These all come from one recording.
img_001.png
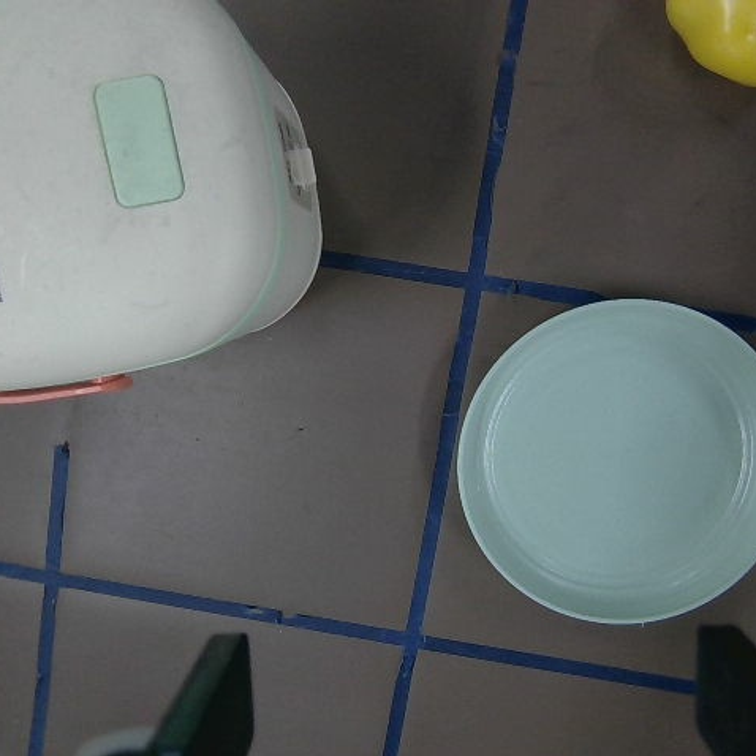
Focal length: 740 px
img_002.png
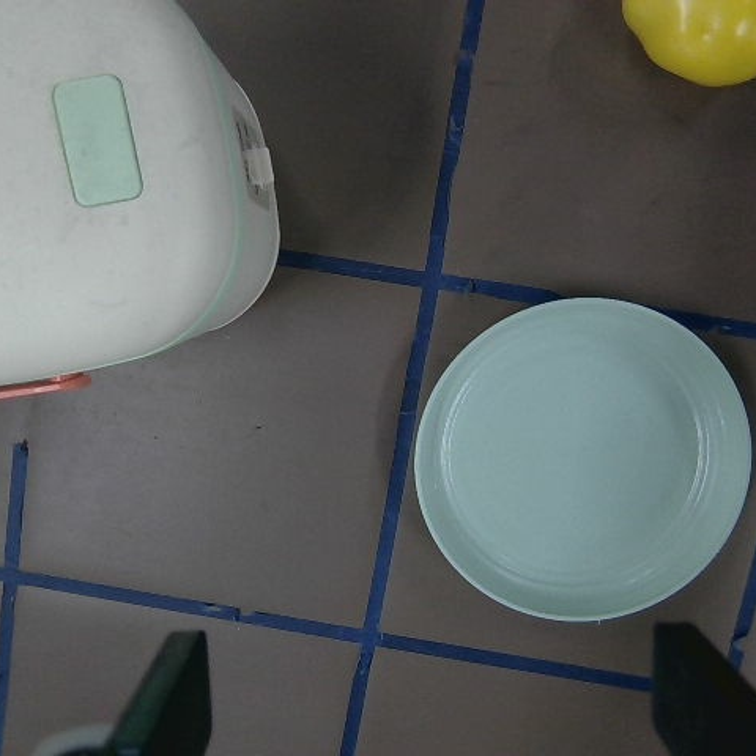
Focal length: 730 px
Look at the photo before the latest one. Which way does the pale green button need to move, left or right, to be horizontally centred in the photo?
right
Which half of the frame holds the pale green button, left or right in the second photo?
left
